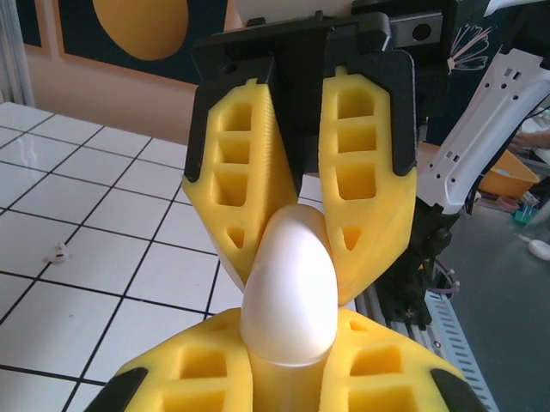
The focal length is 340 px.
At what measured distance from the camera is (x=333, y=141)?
9.6cm

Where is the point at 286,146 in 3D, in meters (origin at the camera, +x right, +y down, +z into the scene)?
(0.005, -0.024, 0.132)

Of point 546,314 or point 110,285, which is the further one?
point 546,314

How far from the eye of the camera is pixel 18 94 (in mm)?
708

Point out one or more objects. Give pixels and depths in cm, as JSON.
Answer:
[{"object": "tiny white earbud", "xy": [58, 251], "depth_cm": 41.9}, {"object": "charging case", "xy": [288, 284], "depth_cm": 7.2}]

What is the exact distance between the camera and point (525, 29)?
1.168 feet

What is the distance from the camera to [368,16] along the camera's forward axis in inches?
4.30

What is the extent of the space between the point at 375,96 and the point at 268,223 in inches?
1.88

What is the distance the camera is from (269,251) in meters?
0.081

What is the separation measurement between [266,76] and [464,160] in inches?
15.10

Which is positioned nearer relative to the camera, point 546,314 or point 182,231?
point 182,231

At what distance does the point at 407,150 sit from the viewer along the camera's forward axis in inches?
3.51

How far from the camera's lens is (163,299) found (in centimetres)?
41.0

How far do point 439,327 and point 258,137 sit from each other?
1.600 feet

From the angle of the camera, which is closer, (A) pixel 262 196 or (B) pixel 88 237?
(A) pixel 262 196

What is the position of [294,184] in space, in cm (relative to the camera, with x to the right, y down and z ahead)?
(0.9, -1.0, 14.5)

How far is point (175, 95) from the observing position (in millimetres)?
719

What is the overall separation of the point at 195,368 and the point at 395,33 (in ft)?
0.407
